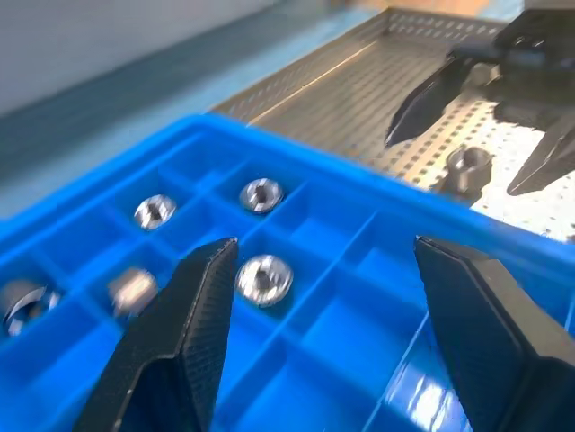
The roller near (263, 278) lies at a distance from point (423, 269) of about 0.130 m.
The camera depth at the roller near (263, 278) is 0.214 m.
The distance of point (473, 213) from point (31, 328) is about 0.253 m.
Along the camera's viewing axis, point (228, 252) is 0.093 m out.
A straight line from point (262, 119) to point (290, 53) would be 0.189 m long.
Looking at point (290, 53) and point (473, 213), what sits nearer the lens is point (473, 213).
Looking through the camera, point (556, 59) is about 0.176 m away.
